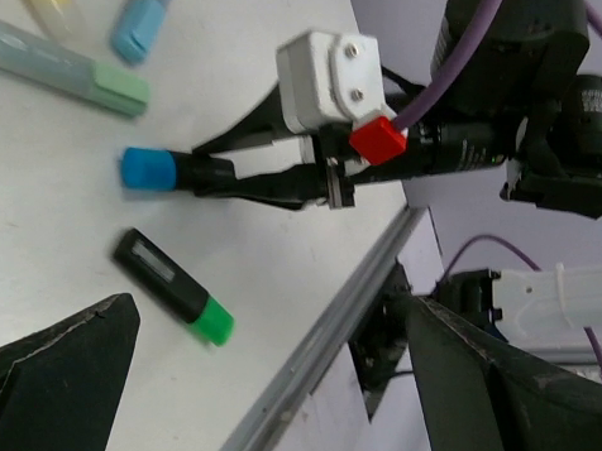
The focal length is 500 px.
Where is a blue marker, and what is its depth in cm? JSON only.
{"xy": [135, 32], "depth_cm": 31.3}
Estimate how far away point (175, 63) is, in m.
0.366
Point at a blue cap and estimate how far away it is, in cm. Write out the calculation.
Location: (147, 169)
Edges: (120, 167), (176, 170)
Apparent span = sqrt((176 - 120)**2 + (170 - 167)**2) = 56 px
Physical span ~ 3.6 cm
Distance from the camera = focal length * physical span / apparent span = 500 * 3.6 / 56 = 32.1 cm
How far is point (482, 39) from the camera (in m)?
0.230
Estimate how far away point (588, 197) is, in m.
0.292
